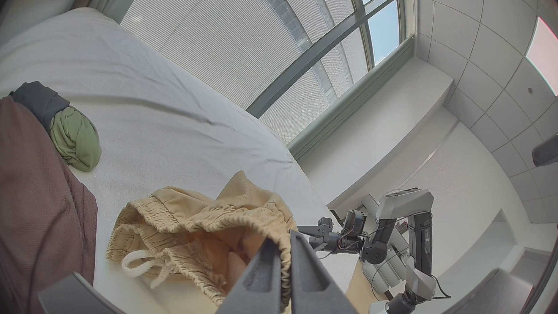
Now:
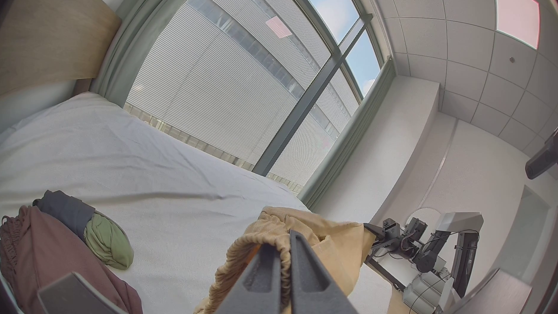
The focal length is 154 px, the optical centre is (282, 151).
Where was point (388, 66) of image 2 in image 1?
[409, 43]
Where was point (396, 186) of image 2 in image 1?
[382, 162]
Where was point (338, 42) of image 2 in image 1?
[365, 2]
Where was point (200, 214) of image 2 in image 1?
[184, 131]
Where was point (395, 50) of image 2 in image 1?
[420, 30]
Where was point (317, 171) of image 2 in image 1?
[309, 127]
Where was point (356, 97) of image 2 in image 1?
[367, 63]
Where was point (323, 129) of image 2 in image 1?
[326, 86]
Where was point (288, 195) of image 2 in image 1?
[278, 142]
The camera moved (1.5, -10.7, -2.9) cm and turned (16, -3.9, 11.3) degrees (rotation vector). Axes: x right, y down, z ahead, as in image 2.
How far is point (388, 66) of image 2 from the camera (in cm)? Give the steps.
Same point in image 1: (409, 43)
Lens distortion: too large to triangulate
Depth ≈ 195.4 cm
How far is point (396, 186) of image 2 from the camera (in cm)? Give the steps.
Same point in image 1: (382, 162)
Lens distortion: too large to triangulate
Depth ≈ 178.0 cm
